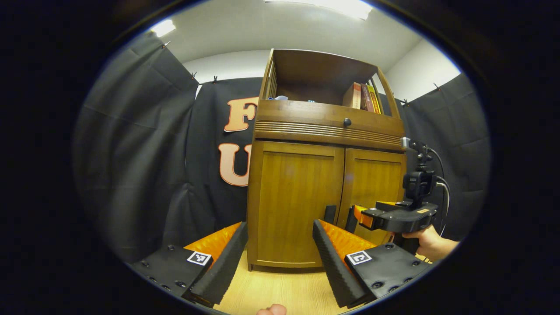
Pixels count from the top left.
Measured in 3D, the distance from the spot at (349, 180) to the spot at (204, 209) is 1028 mm.
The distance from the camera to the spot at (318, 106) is 430 mm.
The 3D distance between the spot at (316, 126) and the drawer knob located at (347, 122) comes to 101 mm.
